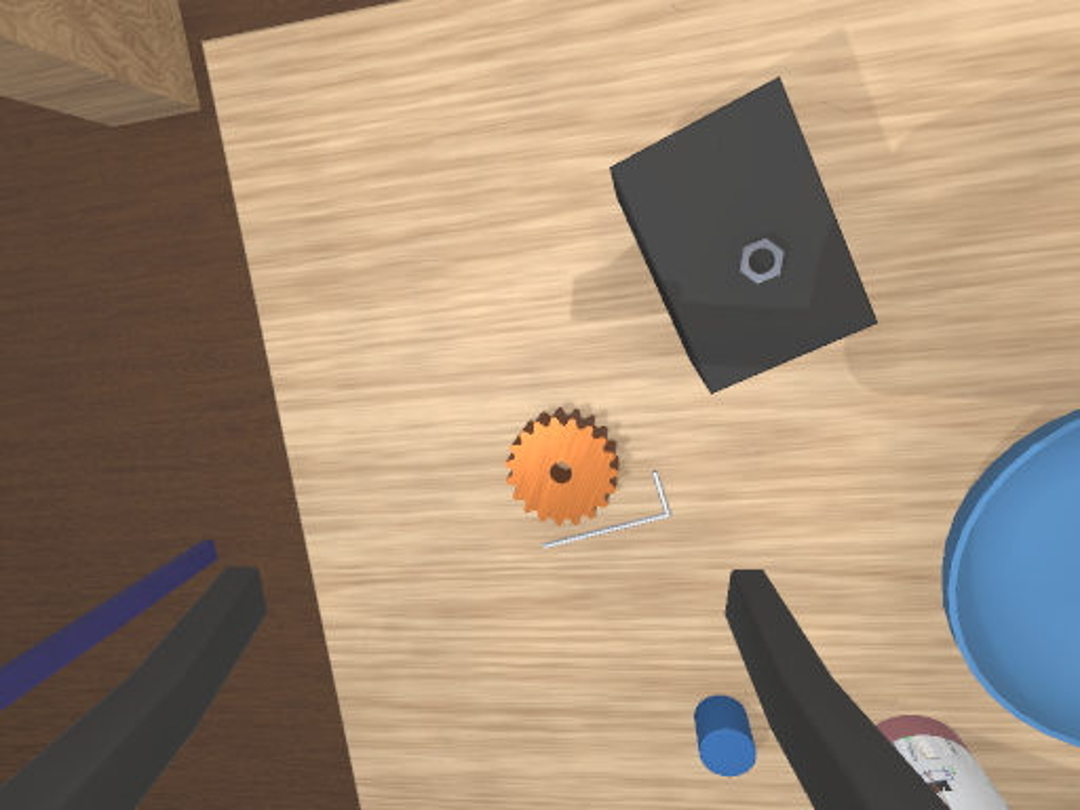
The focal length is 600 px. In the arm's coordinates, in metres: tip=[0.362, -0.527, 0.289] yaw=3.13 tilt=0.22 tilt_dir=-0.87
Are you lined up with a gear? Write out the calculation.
Gear: at (557, 481)
Spot straight below the gripper: (578, 397)
Gap right in the picture: about -0.008 m
Gap up in the picture: about -0.040 m
Picture right, in the arm's axes = (cos(yaw), sin(yaw)) = (cos(3.13), sin(3.13)) = (-1.000, 0.012)
Picture up, in the arm's axes = (-sin(yaw), cos(yaw)) = (-0.012, -1.000)
Move = gap right * picture right + gap up * picture up = -0.008 * (-1.000, 0.012) + (-0.040) * (-0.012, -1.000) = (0.008, 0.040) m
New position = tip + move = (0.362, -0.527) + (0.008, 0.040) = (0.370, -0.487) m
Distance to move = sqrt(0.008^2 + 0.040^2) = 0.041 m
Lined up (within 0.02 m)? 0.041 >= 0.02, so no
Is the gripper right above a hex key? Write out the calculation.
Hex key: at (621, 526)
Spot straight below the gripper: (578, 397)
Gap right in the picture: about 0.025 m
Gap up in the picture: about -0.070 m
Picture right, in the arm's axes = (cos(yaw), sin(yaw)) = (cos(3.13), sin(3.13)) = (-1.000, 0.012)
Picture up, in the arm's axes = (-sin(yaw), cos(yaw)) = (-0.012, -1.000)
Move = gap right * picture right + gap up * picture up = 0.025 * (-1.000, 0.012) + (-0.070) * (-0.012, -1.000) = (-0.024, 0.070) m
New position = tip + move = (0.362, -0.527) + (-0.024, 0.070) = (0.338, -0.457) m
Distance to move = sqrt((-0.024)^2 + 0.070^2) = 0.074 m
Lined up (within 0.02 m)? 0.074 >= 0.02, so no
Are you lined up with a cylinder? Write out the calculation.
Cylinder: at (724, 737)
Spot straight below the gripper: (578, 397)
Gap right in the picture: about 0.083 m
Gap up in the picture: about -0.173 m
Picture right, in the arm's axes = (cos(yaw), sin(yaw)) = (cos(3.13), sin(3.13)) = (-1.000, 0.012)
Picture up, in the arm's axes = (-sin(yaw), cos(yaw)) = (-0.012, -1.000)
Move = gap right * picture right + gap up * picture up = 0.083 * (-1.000, 0.012) + (-0.173) * (-0.012, -1.000) = (-0.081, 0.174) m
New position = tip + move = (0.362, -0.527) + (-0.081, 0.174) = (0.281, -0.353) m
Distance to move = sqrt((-0.081)^2 + 0.174^2) = 0.192 m
Lined up (within 0.02 m)? 0.192 >= 0.02, so no
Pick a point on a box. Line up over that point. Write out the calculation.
Box: at (735, 207)
Spot straight below the gripper: (578, 397)
Gap right in the picture: about 0.060 m
Gap up in the picture: about 0.086 m
Picture right, in the arm's axes = (cos(yaw), sin(yaw)) = (cos(3.13), sin(3.13)) = (-1.000, 0.012)
Picture up, in the arm's axes = (-sin(yaw), cos(yaw)) = (-0.012, -1.000)
Move = gap right * picture right + gap up * picture up = 0.060 * (-1.000, 0.012) + 0.086 * (-0.012, -1.000) = (-0.061, -0.085) m
New position = tip + move = (0.362, -0.527) + (-0.061, -0.085) = (0.301, -0.612) m
Distance to move = sqrt((-0.061)^2 + (-0.085)^2) = 0.105 m
Lined up to begin with (within 0.02 m)? 0.105 >= 0.02, so no
